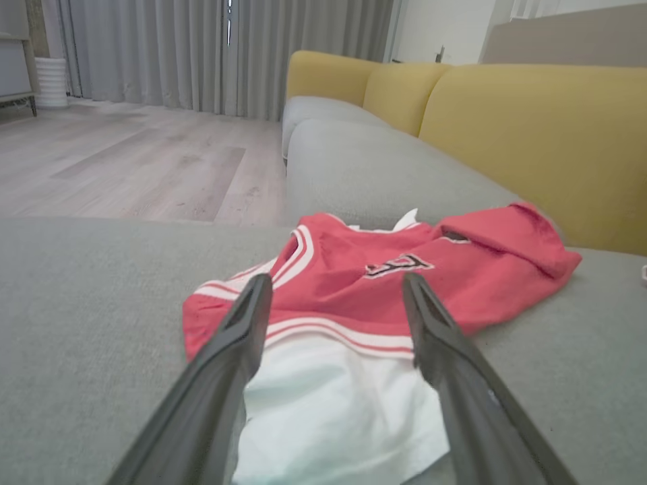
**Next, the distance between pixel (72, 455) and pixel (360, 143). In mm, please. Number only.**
990

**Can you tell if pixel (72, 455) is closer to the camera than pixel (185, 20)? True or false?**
true

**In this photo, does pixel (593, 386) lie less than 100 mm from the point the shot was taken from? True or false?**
false

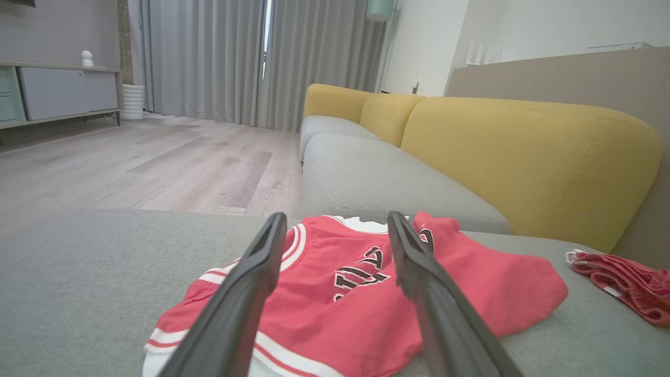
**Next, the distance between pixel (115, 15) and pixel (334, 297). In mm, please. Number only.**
3632

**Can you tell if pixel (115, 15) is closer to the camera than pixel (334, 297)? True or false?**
false

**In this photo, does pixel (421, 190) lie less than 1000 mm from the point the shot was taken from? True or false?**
true

